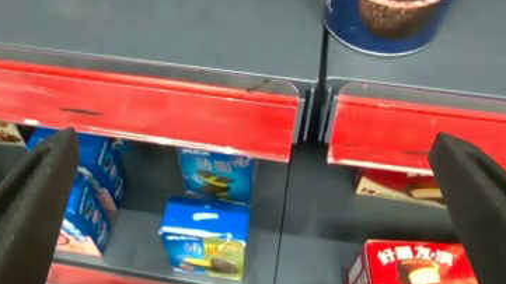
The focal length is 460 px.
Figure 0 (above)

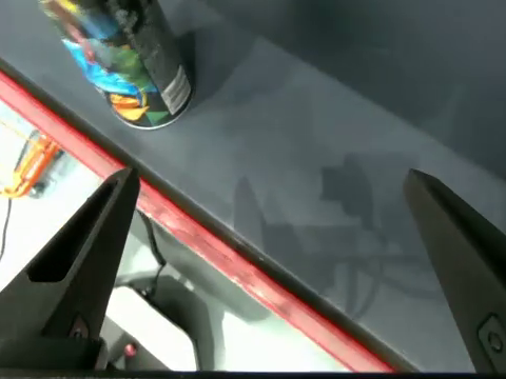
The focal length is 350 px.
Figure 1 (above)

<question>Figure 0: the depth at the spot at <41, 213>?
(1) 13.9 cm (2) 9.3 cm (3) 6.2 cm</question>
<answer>(2) 9.3 cm</answer>
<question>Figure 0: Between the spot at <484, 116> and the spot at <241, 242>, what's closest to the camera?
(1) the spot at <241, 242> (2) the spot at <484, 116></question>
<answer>(2) the spot at <484, 116></answer>
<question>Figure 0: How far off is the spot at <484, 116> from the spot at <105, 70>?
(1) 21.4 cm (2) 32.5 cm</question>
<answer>(1) 21.4 cm</answer>
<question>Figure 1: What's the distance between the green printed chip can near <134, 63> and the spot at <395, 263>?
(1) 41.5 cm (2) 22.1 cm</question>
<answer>(2) 22.1 cm</answer>
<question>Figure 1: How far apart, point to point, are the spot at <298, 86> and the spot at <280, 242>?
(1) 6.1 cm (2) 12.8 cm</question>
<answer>(2) 12.8 cm</answer>
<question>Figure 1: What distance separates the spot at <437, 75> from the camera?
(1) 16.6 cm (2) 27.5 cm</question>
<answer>(2) 27.5 cm</answer>
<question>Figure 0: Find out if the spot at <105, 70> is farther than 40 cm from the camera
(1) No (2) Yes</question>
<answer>(1) No</answer>
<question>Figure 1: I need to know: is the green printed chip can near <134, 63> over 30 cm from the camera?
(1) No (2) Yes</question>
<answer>(1) No</answer>
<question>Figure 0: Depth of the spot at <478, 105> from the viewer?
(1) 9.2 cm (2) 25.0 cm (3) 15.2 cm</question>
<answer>(2) 25.0 cm</answer>
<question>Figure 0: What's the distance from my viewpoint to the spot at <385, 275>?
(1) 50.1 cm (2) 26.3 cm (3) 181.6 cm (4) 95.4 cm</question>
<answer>(1) 50.1 cm</answer>
